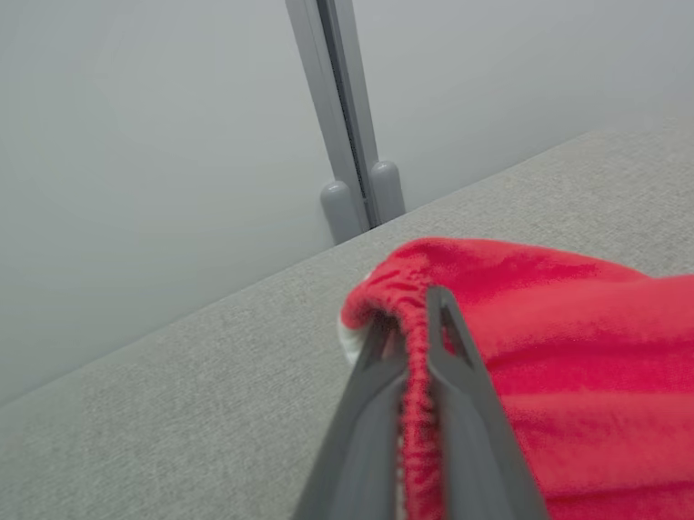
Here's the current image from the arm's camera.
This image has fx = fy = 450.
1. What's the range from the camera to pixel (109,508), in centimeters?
roughly 19.2 centimeters
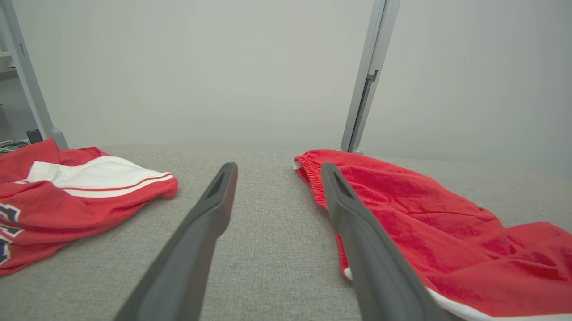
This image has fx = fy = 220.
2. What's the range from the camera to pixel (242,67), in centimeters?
roughly 62.2 centimeters
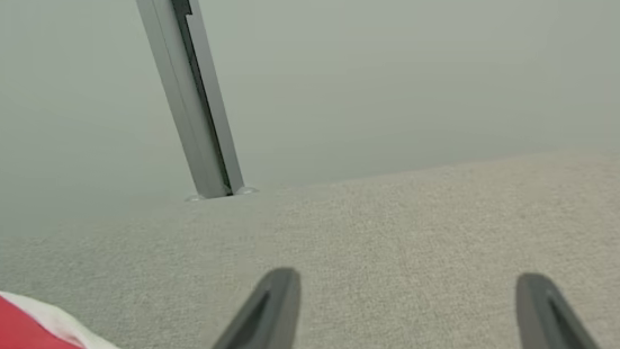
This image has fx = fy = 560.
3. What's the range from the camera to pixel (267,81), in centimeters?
roughly 72.6 centimeters
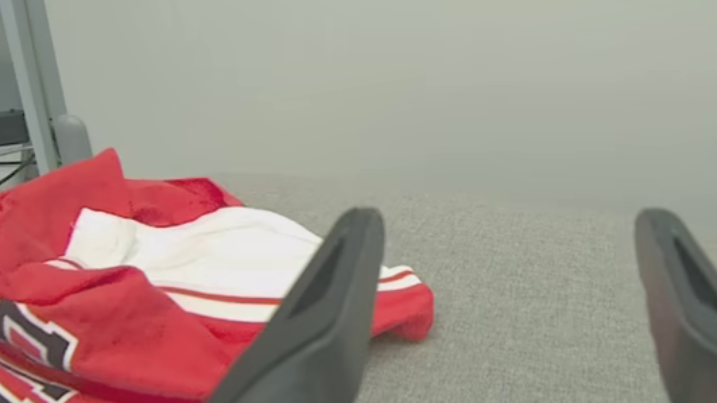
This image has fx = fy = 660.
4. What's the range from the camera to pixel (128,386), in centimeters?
roughly 25.3 centimeters
